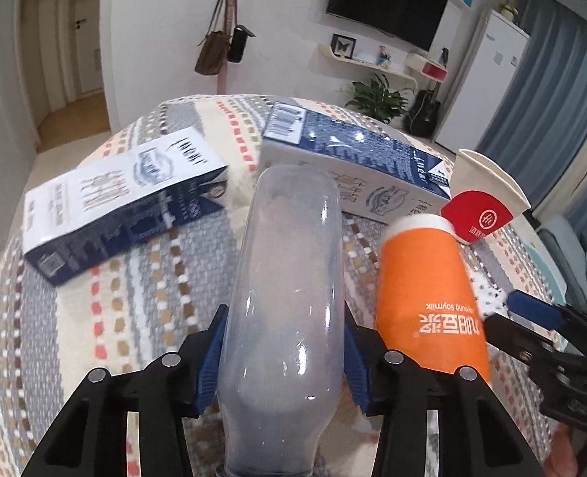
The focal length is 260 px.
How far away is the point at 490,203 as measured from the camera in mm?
179

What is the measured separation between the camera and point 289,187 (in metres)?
0.116

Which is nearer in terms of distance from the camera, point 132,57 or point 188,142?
point 188,142

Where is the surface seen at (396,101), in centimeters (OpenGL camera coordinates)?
(78.1, 103.6, -164.9)

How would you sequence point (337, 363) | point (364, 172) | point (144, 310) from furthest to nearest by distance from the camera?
point (364, 172) → point (144, 310) → point (337, 363)

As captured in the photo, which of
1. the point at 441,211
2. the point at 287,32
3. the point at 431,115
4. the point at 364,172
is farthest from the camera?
the point at 431,115

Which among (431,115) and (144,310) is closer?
(144,310)

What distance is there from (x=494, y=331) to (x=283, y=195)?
0.142m

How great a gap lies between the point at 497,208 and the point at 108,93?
1808 millimetres

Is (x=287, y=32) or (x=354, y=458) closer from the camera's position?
(x=354, y=458)

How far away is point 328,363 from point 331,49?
1924 mm

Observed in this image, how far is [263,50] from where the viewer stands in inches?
51.73

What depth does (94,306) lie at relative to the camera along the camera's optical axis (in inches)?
4.41

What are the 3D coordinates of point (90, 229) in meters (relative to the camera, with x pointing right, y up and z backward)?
(-0.109, 0.006, -0.109)

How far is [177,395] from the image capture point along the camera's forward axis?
0.061m

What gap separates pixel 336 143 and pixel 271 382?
12.9 cm

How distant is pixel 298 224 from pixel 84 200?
0.398 feet

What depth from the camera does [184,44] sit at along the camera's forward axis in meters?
1.081

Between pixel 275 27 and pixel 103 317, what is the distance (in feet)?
5.699

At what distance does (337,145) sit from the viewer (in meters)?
0.146

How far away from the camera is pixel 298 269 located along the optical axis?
0.096 meters

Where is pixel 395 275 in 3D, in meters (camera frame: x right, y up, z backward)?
(0.053, -0.019, -0.126)

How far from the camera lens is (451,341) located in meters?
0.091
